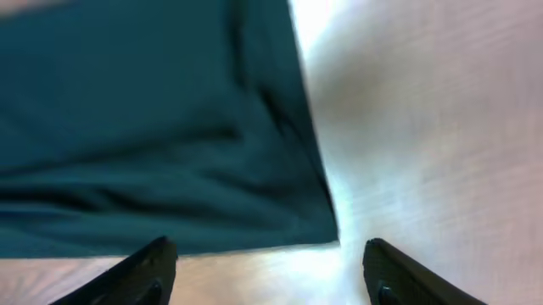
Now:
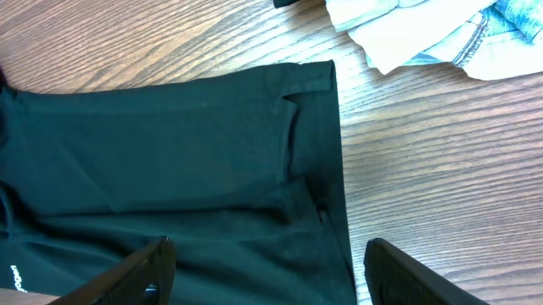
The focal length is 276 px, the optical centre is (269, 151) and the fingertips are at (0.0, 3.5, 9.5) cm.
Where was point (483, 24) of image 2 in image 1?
out of view
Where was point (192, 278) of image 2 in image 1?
[157, 217]
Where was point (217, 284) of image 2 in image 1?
[185, 220]
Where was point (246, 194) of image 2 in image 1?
[195, 116]
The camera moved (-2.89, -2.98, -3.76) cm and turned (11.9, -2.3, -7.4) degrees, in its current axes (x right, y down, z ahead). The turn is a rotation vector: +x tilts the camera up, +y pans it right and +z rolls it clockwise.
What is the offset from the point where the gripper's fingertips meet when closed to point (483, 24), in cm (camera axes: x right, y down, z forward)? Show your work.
Same point in image 1: out of view, so can't triangulate
Estimated depth: about 17.5 cm
Right of the camera = (x - centre x) * depth / focal length = (483 - 269) * 17.5 / 276 = 13.6 cm
Down from the camera = (y - centre y) * depth / focal length = (24 - 151) * 17.5 / 276 = -8.1 cm
From the fingertips = (right, down, depth) - fingertips = (13.6, -8.1, 17.5) - (0.0, 3.5, 9.5) = (13.6, -11.6, 8.0) cm
Between the fingers? no
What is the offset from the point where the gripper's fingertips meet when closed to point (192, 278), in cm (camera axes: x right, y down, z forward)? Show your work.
Same point in image 1: (157, 217)
Lens distortion: small
Corrected for the turn = (157, 217) rotated by (-11.9, 2.3, 7.4) degrees = (151, 264)
Shift in x = 151 - 192 = -41 px
Pixels from centre = 151 - 269 = -118 px
Depth = (focal length * move right - pixels from centre * move ahead) / shift = (276 * (-2.89) - (-118) * (-3.76)) / (-41) = (-797.64 - 443.68) / (-41) = -1241.32 / (-41) = 30.3 cm
Right of the camera = (x - centre x) * depth / focal length = (192 - 269) * 30.3 / 276 = -8.5 cm
Down from the camera = (y - centre y) * depth / focal length = (278 - 151) * 30.3 / 276 = 13.9 cm
From the fingertips = (right, down, depth) - fingertips = (-8.5, 13.9, 30.3) - (0.0, 3.5, 9.5) = (-8.5, 10.4, 20.8) cm
Between the fingers? no
